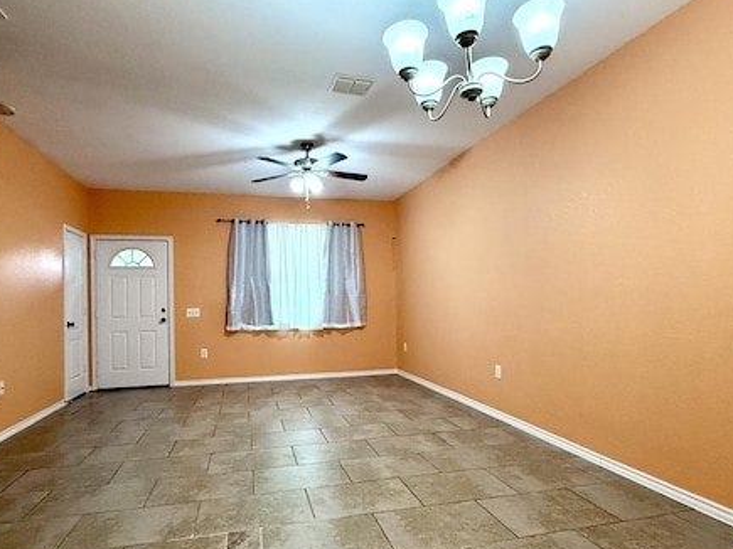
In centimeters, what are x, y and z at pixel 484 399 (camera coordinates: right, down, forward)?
(114, 125, 396)

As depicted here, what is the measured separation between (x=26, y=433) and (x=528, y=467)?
4.06 metres

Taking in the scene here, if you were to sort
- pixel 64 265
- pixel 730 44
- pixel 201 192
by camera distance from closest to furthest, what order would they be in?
pixel 730 44, pixel 64 265, pixel 201 192

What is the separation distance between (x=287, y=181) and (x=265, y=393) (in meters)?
2.64

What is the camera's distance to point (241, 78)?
112 inches

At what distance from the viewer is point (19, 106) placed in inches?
123

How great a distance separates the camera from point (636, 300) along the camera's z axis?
2513mm

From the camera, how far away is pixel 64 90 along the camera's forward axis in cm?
291

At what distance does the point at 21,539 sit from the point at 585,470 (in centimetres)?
315

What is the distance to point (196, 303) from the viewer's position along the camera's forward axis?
5.50 metres

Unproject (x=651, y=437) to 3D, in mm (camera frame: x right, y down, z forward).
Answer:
(1649, 959, 2374)

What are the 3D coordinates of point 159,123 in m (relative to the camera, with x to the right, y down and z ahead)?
(-1.76, -1.25, 3.45)

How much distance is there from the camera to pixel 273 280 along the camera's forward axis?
18.9 ft

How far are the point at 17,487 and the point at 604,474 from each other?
3.62 meters

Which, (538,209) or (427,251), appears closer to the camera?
(538,209)

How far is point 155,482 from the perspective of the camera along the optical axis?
2391 mm

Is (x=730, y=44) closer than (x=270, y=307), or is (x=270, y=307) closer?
(x=730, y=44)

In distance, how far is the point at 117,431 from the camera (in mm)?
3359

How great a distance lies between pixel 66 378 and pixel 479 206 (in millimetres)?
4881

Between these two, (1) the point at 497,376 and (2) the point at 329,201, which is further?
(2) the point at 329,201

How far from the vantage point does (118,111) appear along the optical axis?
3240 mm

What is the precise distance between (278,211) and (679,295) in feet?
15.6

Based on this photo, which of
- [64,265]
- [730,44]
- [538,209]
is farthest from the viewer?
[64,265]
